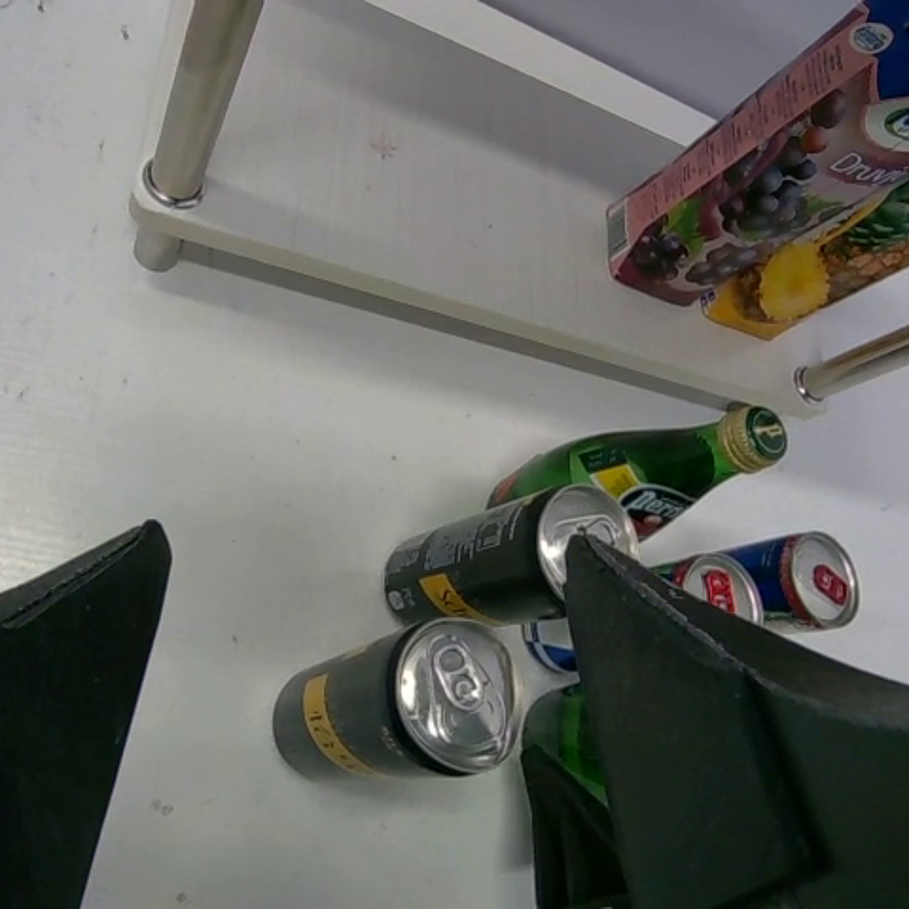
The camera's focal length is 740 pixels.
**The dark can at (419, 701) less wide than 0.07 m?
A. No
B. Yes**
B.

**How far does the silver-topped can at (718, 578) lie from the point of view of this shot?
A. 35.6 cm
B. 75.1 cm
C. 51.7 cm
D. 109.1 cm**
A.

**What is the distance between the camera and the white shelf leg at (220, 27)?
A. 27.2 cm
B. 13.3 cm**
A.

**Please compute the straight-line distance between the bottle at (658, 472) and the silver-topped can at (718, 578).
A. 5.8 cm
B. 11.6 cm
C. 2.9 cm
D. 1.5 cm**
A.

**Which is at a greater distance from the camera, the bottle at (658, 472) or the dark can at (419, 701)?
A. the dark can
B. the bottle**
B.

